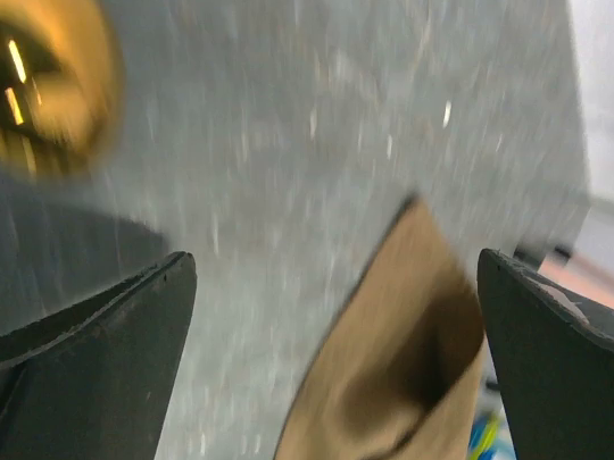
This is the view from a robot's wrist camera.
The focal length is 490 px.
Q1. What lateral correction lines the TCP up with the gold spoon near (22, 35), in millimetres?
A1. Around 61 millimetres left.

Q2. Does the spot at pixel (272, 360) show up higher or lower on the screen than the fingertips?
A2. The spot at pixel (272, 360) is lower in the camera image.

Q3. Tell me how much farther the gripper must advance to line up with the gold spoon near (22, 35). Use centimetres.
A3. Around 0.6 centimetres to go.

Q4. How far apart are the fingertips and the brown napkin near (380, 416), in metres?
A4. 0.169 metres away.

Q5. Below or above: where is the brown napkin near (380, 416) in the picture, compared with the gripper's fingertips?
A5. In the picture, the brown napkin near (380, 416) is below the gripper's fingertips.

